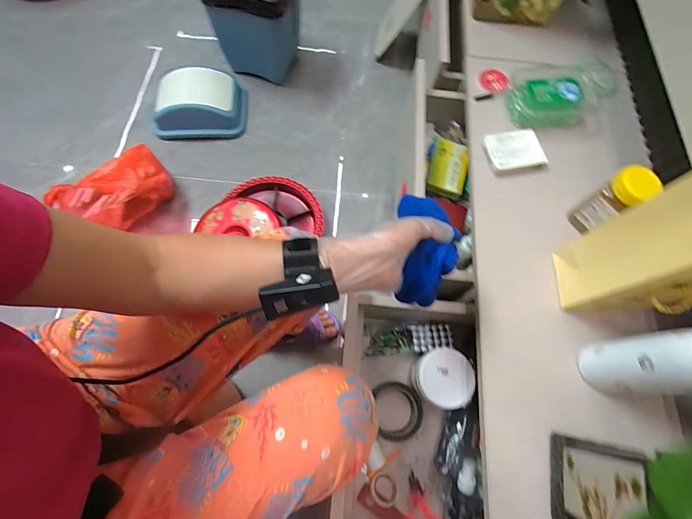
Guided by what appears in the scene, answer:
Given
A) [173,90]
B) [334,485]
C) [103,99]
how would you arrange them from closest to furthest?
1. [334,485]
2. [173,90]
3. [103,99]

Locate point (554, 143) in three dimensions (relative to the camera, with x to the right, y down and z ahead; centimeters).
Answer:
(40.4, -22.6, 65.6)

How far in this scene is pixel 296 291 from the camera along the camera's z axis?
0.30 m

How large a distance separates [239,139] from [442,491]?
105.2cm

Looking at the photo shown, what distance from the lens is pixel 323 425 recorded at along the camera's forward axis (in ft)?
1.06

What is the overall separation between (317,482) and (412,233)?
0.867 feet

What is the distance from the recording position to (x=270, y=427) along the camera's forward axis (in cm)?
32.9

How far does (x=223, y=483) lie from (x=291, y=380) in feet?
0.36

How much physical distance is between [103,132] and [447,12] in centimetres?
119.6

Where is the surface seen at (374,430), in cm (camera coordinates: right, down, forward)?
(3.0, 18.2, 36.0)

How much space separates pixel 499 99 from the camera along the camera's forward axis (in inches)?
27.17

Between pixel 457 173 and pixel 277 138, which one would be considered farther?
pixel 277 138

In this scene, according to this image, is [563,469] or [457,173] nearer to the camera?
[563,469]

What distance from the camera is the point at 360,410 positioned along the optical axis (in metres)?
0.35

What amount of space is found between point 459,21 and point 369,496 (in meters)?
1.22

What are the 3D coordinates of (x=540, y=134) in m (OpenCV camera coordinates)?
(0.382, -0.247, 0.667)

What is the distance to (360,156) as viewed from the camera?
1.07 metres

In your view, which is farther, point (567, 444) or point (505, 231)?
point (505, 231)

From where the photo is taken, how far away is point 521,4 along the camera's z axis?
789 millimetres

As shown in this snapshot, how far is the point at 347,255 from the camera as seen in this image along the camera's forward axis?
13.28 inches

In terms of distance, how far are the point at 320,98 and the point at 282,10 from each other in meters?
0.28

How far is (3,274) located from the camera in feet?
0.78

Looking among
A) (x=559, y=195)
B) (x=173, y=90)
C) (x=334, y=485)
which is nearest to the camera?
(x=334, y=485)
